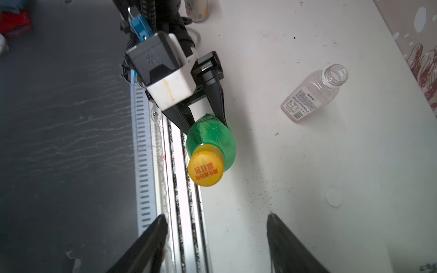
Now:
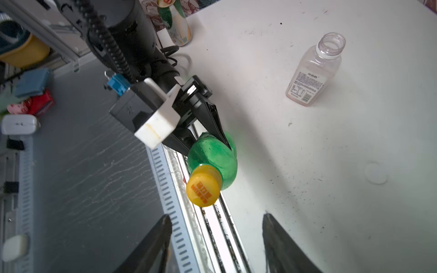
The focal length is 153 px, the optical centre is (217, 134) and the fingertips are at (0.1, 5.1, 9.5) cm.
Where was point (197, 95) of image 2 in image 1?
[212, 72]
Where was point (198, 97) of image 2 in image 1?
[213, 74]
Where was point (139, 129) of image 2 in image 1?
[155, 83]
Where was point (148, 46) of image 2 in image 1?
[172, 5]
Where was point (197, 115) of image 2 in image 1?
[207, 93]
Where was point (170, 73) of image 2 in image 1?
[187, 42]
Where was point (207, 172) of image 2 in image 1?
[213, 152]
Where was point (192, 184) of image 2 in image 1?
[196, 160]
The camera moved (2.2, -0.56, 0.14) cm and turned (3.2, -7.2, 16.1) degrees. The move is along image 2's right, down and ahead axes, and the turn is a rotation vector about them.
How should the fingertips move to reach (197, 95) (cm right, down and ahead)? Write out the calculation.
Same point in image 1: (212, 72)
Lens distortion: small
Without the rotation = (212, 72) rotated by (-3.2, 7.2, -16.1) degrees = (215, 83)
Disparity in x = 215 - 197 = 18 px
Pixels from centre = 215 - 217 = -2 px
Depth = (focal length · move right - pixels from centre · move ahead) / disparity = (153 · 2.2 - (-2) · 0.14) / 18 = (336.6 - (-0.28)) / 18 = 336.88 / 18 = 18.7 cm
Right of the camera ≈ -2.4 cm
Down from the camera ≈ -4.4 cm
From the fingertips = (right, down, depth) - fingertips = (-2.4, -4.4, 18.7) - (0.1, 5.1, 9.5) = (-2.5, -9.5, 9.2) cm
If I closed now, would that point be between the fingertips? no
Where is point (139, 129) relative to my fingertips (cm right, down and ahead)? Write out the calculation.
Same point in image 1: (155, 83)
Lens distortion: small
Without the rotation = (155, 83) rotated by (-3.2, 7.2, -16.1) degrees = (167, 110)
Disparity in x = 167 - 139 = 28 px
Pixels from centre = 167 - 217 = -50 px
Depth = (focal length · move right - pixels from centre · move ahead) / disparity = (153 · 2.2 - (-50) · 0.14) / 28 = (336.6 - (-7)) / 28 = 343.6 / 28 = 12.3 cm
Right of the camera = (x - centre x) · depth / focal length = (139 - 217) · 12.3 / 153 = -6.3 cm
Down from the camera = (y - centre y) · depth / focal length = (129 - 134) · 12.3 / 153 = -0.4 cm
From the fingertips = (right, down, depth) - fingertips = (-6.3, -0.4, 12.3) - (0.1, 5.1, 9.5) = (-6.4, -5.5, 2.8) cm
If I closed now, would that point be between the fingertips? no
